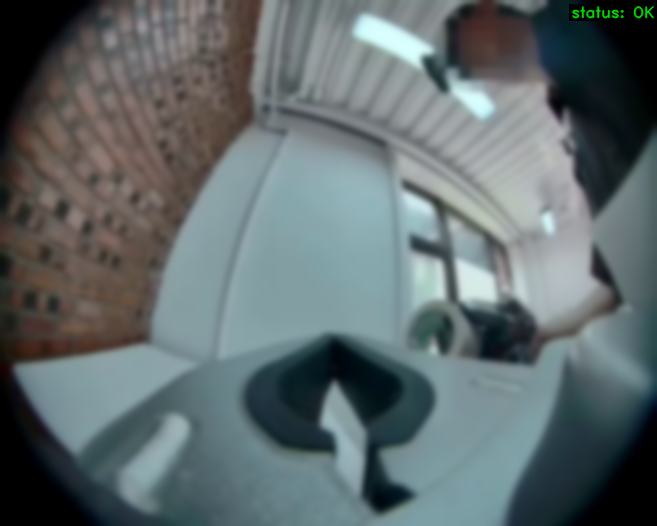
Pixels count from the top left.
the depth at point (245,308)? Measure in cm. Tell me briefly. Depth: 63.6 centimeters.
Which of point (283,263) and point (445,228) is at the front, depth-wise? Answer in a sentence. Point (283,263) is the nearer one.
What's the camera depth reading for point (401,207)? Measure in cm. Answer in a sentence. Point (401,207) sits about 108.6 centimeters away.
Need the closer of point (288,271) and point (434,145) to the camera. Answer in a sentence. That's point (288,271).
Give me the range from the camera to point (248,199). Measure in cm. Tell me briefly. Approximately 79.0 centimeters.
